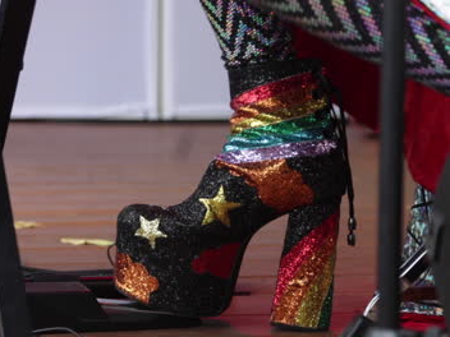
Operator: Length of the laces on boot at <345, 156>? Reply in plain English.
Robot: The true length of the laces on boot at <345, 156>, not its pixel size, is 0.19 m.
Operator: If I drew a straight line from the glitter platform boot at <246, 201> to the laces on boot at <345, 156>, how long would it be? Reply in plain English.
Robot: distance from the glitter platform boot at <246, 201> to the laces on boot at <345, 156> is roughly 0.12 m
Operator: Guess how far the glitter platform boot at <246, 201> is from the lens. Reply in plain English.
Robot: The depth of the glitter platform boot at <246, 201> is 1.71 m.
